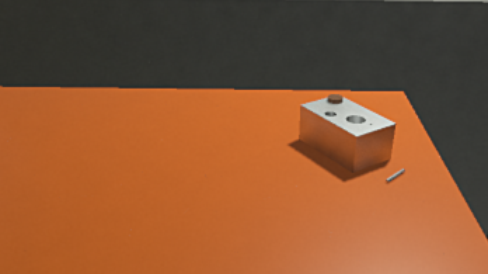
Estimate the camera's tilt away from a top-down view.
Around 63 deg
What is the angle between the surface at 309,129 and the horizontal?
Around 90 deg
